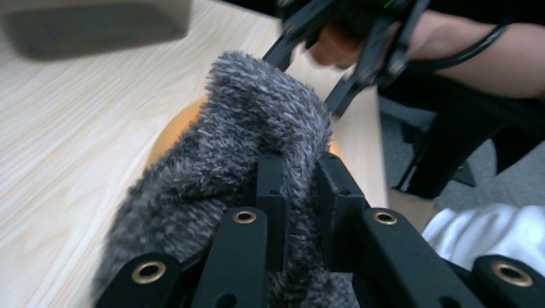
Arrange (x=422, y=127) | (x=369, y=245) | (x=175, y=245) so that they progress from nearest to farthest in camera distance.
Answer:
(x=369, y=245) < (x=175, y=245) < (x=422, y=127)

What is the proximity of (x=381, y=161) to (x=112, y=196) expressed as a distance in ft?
0.865

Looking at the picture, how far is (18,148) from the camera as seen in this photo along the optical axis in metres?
0.220

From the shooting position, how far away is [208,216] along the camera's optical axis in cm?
8.9

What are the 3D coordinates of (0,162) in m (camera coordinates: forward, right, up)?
(0.209, -0.205, -0.006)

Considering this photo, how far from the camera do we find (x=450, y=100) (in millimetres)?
409

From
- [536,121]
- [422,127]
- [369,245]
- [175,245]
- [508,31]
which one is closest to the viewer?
[369,245]

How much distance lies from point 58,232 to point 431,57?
372 mm

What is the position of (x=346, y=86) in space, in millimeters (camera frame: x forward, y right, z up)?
(173, 46, 42)

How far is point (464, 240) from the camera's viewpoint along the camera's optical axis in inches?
12.98

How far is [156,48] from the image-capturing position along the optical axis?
357 millimetres

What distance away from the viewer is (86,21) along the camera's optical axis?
290 millimetres

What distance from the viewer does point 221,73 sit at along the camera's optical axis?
8.8cm

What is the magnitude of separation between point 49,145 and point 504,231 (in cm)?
46.1

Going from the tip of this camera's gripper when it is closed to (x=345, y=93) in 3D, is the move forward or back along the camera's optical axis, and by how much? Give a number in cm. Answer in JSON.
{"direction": "forward", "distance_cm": 5.8}

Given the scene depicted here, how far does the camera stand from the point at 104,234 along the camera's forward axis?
7.52 inches

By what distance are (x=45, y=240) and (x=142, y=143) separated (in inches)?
3.99

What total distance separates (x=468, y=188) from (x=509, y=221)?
117.8 cm

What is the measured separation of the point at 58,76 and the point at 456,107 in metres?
0.506

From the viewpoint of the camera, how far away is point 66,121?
248 millimetres

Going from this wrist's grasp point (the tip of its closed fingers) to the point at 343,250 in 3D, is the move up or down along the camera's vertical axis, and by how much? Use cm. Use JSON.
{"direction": "down", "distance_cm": 1.9}

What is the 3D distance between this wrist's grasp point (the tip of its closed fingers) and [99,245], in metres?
0.154

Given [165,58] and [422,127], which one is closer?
[165,58]

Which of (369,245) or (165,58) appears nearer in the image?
(369,245)

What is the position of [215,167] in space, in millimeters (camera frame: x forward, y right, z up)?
(88, -18, -4)

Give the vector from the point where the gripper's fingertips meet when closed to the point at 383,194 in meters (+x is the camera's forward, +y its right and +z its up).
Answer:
(0.162, 0.100, -0.032)
